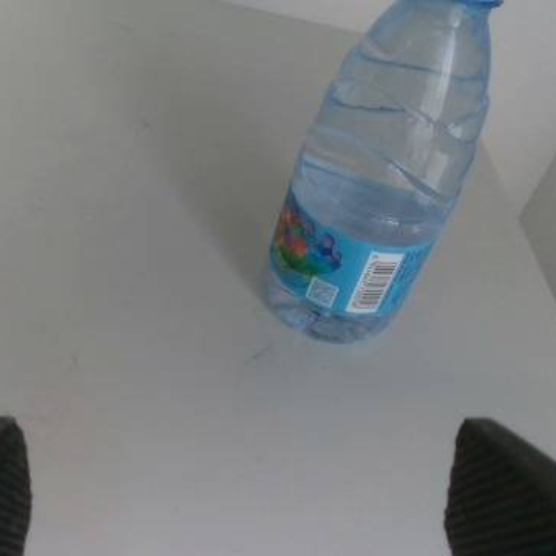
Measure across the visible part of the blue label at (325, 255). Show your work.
True size ≈ 5.9 cm
Edges: (274, 237), (409, 286)
Size in the image = √((409 − 274)² + (286 − 237)²) = 144 px
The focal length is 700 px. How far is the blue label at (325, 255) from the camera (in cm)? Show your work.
Depth = focal length × true size / size in the image = 700 × 5.9 / 144 = 28.7 cm
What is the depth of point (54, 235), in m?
0.325
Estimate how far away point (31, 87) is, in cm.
41.6
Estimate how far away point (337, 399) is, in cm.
28.7
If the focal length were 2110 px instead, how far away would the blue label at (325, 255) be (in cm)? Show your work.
Depth = focal length × true size / size in the image = 2110 × 5.9 / 144 = 86.5 cm
